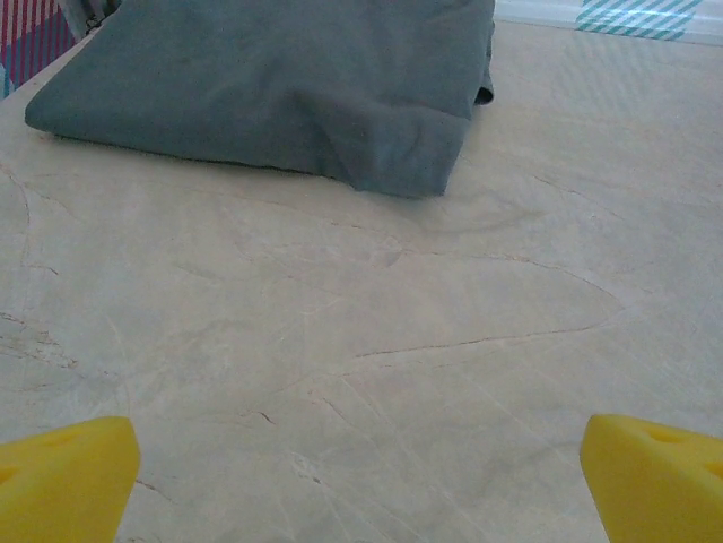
Q: distance between the spot at pixel x=380, y=147 and the spot at pixel x=296, y=54 in inches? Around 3.2 inches
Q: distance between the spot at pixel x=712, y=158 and the spot at pixel x=365, y=312 in inches? Around 9.3 inches
Q: distance between the spot at pixel x=513, y=425 and the spot at pixel x=50, y=516 in inches? Around 5.4 inches
How far away from the viewer does the spot at pixel x=380, y=147 sit in inches? Around 8.3 inches
Which is closer to where the photo was taken from, the spot at pixel x=513, y=425 or the spot at pixel x=635, y=483? The spot at pixel x=635, y=483
How far into the scene is the spot at pixel x=365, y=312, counting from the camera in inches? Around 7.2 inches
